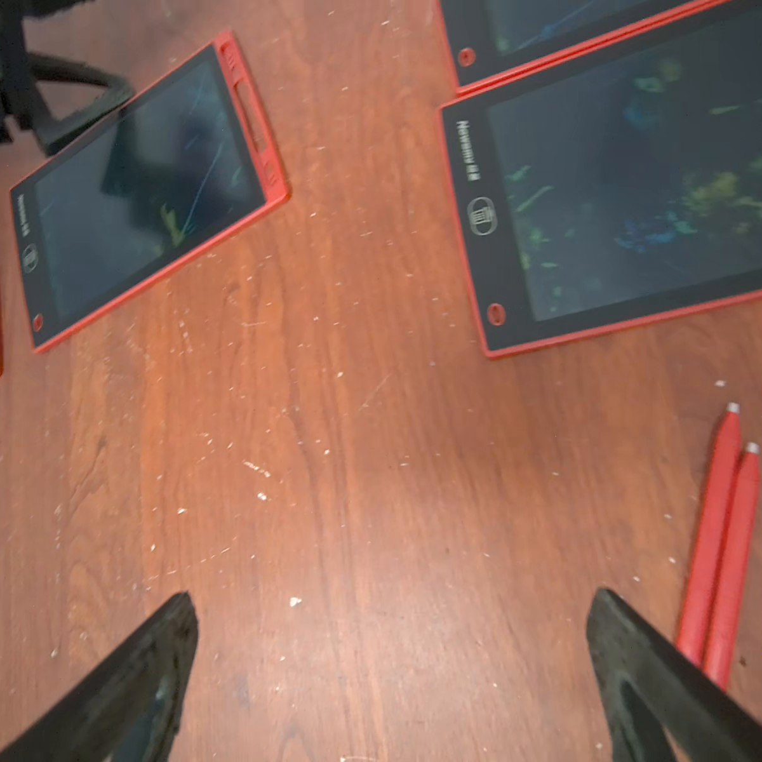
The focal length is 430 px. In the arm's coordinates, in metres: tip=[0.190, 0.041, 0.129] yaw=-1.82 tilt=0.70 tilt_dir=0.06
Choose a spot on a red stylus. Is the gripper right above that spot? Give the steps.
Red stylus: at (717, 493)
Where the gripper would land: (463, 536)
Error right in the image ≈ 0.109 m
Error up in the image ≈ 0.021 m
Image right, in the arm's axes = (cos(yaw), sin(yaw)) = (cos(-1.82), sin(-1.82)) = (-0.247, -0.969)
Image up, in the arm's axes = (-sin(yaw), cos(yaw)) = (0.969, -0.247)
Move = error right * image right + error up * image up = 0.109 * (-0.247, -0.969) + 0.021 * (0.969, -0.247) = (-0.007, -0.111) m
Goal = tip + move = (0.190, 0.041) + (-0.007, -0.111) = (0.183, -0.070) m
Distance to move = sqrt((-0.007)^2 + (-0.111)^2) = 0.111 m
Lined up (within 0.02 m)? 0.111 >= 0.02, so no
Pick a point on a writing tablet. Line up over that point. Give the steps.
Writing tablet: at (730, 157)
Where the gripper would land: (463, 536)
Error right in the image ≈ 0.134 m
Error up in the image ≈ 0.169 m
Image right, in the arm's axes = (cos(yaw), sin(yaw)) = (cos(-1.82), sin(-1.82)) = (-0.247, -0.969)
Image up, in the arm's axes = (-sin(yaw), cos(yaw)) = (0.969, -0.247)
Move = error right * image right + error up * image up = 0.134 * (-0.247, -0.969) + 0.169 * (0.969, -0.247) = (0.131, -0.172) m
Goal = tip + move = (0.190, 0.041) + (0.131, -0.172) = (0.321, -0.131) m
Distance to move = sqrt(0.131^2 + (-0.172)^2) = 0.216 m
Lined up already (within 0.02 m)? 0.216 >= 0.02, so no
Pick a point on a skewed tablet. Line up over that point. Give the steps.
Skewed tablet: at (155, 186)
Where the gripper would land: (463, 536)
Error right in the image ≈ -0.210 m
Error up in the image ≈ 0.211 m
Image right, in the arm's axes = (cos(yaw), sin(yaw)) = (cos(-1.82), sin(-1.82)) = (-0.247, -0.969)
Image up, in the arm's axes = (-sin(yaw), cos(yaw)) = (0.969, -0.247)
Move = error right * image right + error up * image up = -0.210 * (-0.247, -0.969) + 0.211 * (0.969, -0.247) = (0.256, 0.151) m
Goal = tip + move = (0.190, 0.041) + (0.256, 0.151) = (0.446, 0.192) m
Distance to move = sqrt(0.256^2 + 0.151^2) = 0.297 m
Lined up already (within 0.02 m)? 0.297 >= 0.02, so no
